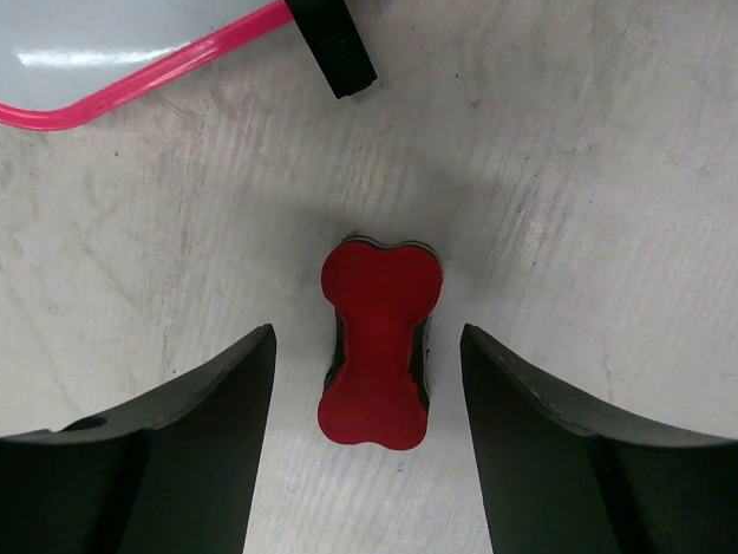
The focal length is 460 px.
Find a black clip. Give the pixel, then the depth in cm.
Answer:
(332, 44), 12.3 cm

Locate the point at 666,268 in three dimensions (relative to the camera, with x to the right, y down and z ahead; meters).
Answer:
(0.100, -0.003, 0.153)

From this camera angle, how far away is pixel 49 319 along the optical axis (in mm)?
182

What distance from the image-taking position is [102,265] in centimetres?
17.4

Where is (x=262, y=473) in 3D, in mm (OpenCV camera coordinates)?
(-44, 81, 189)

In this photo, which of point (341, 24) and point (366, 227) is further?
point (366, 227)

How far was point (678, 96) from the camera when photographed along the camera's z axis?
0.461 ft

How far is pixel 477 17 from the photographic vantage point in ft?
0.462

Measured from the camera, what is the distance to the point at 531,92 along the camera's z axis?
144mm

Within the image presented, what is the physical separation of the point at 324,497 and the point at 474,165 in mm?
143

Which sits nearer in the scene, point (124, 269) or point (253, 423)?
point (253, 423)

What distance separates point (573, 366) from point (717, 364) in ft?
0.160

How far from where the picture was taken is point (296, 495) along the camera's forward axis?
18.9cm

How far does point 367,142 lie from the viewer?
153mm

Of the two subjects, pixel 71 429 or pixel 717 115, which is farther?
pixel 717 115

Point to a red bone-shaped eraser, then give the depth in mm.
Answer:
(380, 343), 148 mm

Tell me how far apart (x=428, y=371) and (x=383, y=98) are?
0.316ft

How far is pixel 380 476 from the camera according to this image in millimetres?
183

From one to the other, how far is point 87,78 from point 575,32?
160mm
